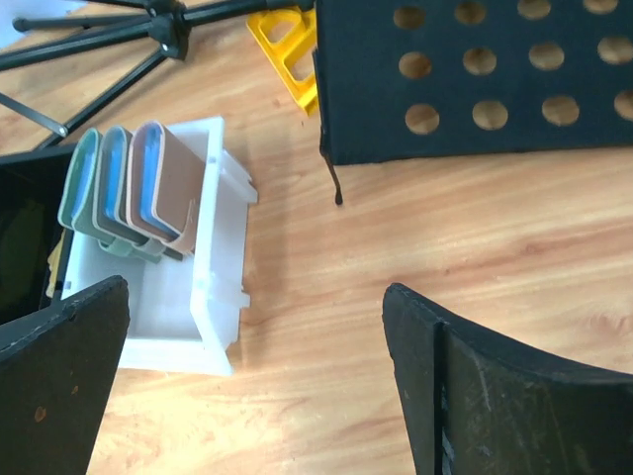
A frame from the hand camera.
<question>Guess how far the surface at column 366, row 123 is from the lens. Give it in centimetres. Reply in plain English.</question>
<answer>About 28.2 cm from the camera.</answer>
<question>Guess how far the surface at column 146, row 308 is from the lens. Give it in centimetres. Reply in plain English.</question>
<answer>About 36.2 cm from the camera.</answer>
<question>Guess how far the surface at column 375, row 358 is from the lens. Give it in centimetres. Reply in plain English.</question>
<answer>About 30.1 cm from the camera.</answer>
